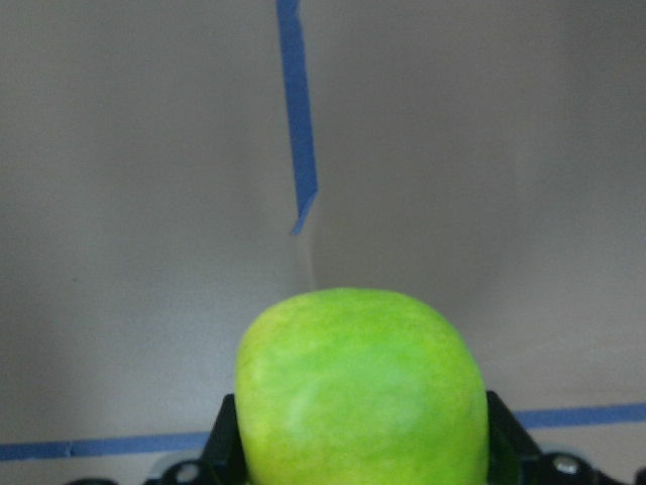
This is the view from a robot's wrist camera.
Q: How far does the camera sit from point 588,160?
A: About 23 centimeters
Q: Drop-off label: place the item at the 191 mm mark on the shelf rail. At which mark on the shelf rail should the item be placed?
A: The 191 mm mark.
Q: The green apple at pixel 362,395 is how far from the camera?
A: About 16 centimeters
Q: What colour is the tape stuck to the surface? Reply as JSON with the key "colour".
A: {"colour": "blue"}
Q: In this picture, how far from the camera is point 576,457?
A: About 11 centimeters
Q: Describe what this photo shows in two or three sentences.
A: A black gripper at the bottom of the view is holding a rounded green fruit that looks like an apple. Behind it is a plain greyish surface marked with strips of blue tape.
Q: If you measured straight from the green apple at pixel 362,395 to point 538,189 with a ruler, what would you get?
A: About 15 centimeters
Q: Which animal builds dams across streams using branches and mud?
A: The beaver builds dams from branches and mud.
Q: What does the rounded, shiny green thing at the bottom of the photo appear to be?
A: It appears to be a piece of fruit, most likely an apple.
